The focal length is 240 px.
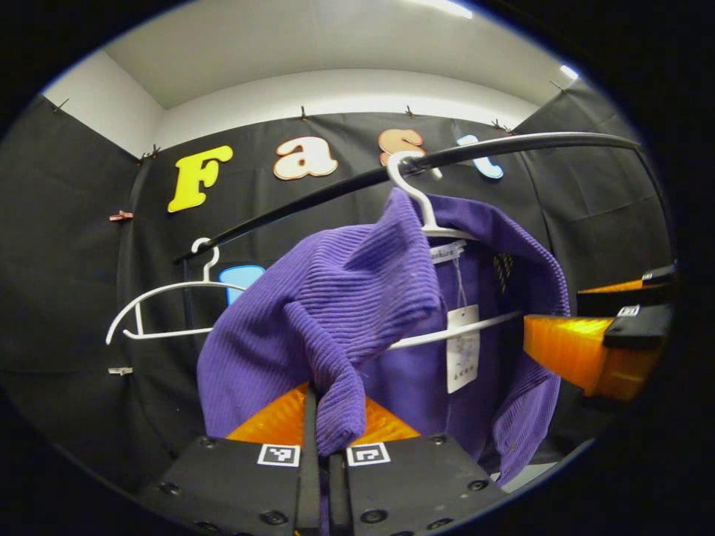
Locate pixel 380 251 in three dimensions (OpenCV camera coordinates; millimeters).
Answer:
(13, -10, 129)

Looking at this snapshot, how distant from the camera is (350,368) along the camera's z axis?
10.5 cm

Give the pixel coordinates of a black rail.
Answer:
(512, 144)

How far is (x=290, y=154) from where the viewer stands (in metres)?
0.798

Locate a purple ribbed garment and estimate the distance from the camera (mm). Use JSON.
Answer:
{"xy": [356, 298], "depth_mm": 122}

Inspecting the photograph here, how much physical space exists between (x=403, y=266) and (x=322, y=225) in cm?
67.4

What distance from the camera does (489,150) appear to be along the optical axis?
164 millimetres

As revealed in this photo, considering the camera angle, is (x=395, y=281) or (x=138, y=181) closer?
(x=395, y=281)

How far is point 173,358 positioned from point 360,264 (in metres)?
0.918

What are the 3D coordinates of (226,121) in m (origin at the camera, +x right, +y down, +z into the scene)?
(-0.639, -0.888, 0.883)

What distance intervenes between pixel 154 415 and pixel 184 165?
4.129ft

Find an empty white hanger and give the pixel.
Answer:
(164, 304)

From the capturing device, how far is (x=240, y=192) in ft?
2.478

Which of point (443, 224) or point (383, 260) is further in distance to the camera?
point (443, 224)

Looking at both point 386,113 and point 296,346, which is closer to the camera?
point 296,346

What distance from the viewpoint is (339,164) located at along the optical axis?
814 mm

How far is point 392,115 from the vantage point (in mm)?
913

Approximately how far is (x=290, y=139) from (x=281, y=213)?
0.782 meters

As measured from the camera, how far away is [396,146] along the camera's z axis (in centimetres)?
85.5

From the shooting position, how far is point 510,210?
32.41 inches
